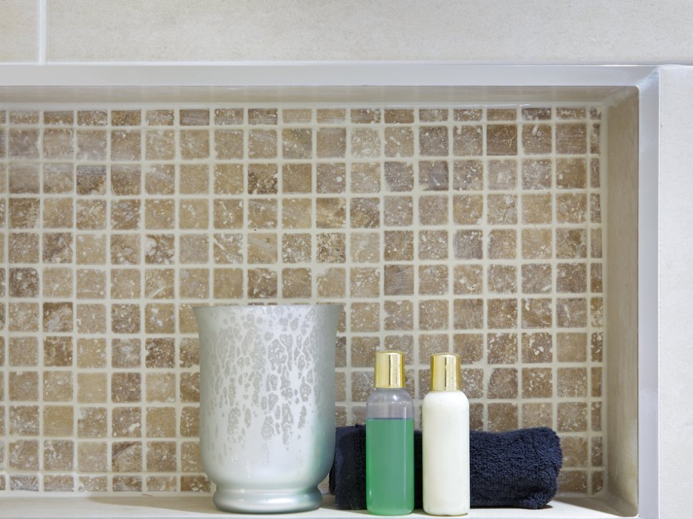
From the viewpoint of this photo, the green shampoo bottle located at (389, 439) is 40 inches away.
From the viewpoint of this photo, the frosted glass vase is 40 inches away.
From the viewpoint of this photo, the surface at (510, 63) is 39 inches away.
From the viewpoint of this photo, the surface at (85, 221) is 44 inches away.
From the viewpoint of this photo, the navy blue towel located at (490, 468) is 41 inches away.
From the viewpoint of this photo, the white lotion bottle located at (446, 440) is 40 inches away.
